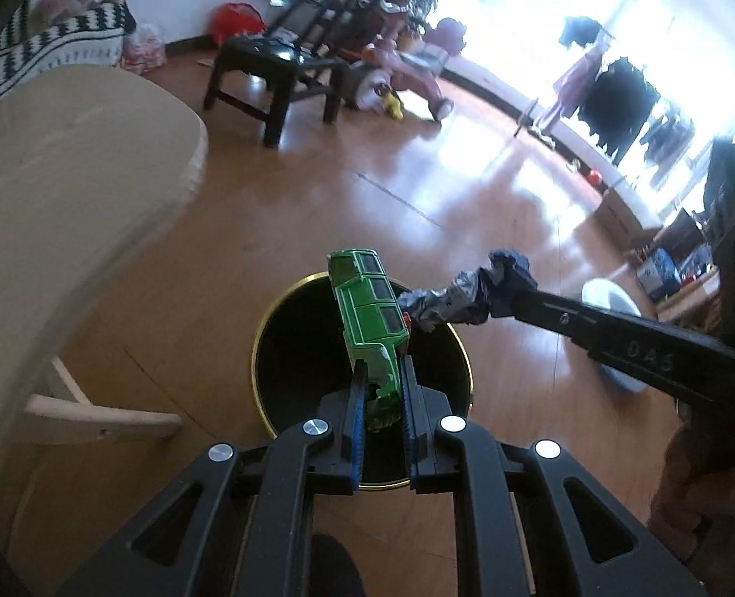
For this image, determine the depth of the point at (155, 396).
From the viewpoint of this photo, the point at (155, 396) is 41.8 centimetres away.

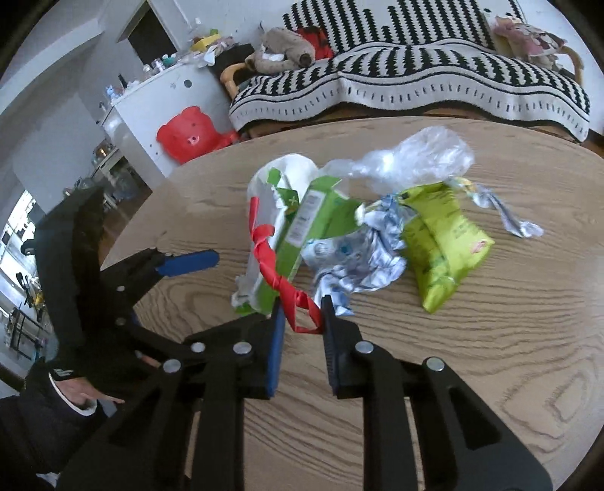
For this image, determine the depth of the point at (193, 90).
From the viewpoint of this photo, the point at (193, 90) is 114.9 centimetres away.

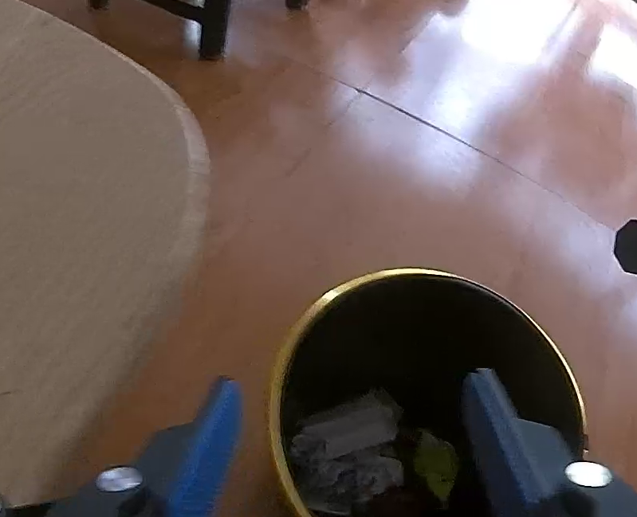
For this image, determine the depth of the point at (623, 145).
From the viewpoint of this photo, the point at (623, 145) is 105.7 centimetres away.

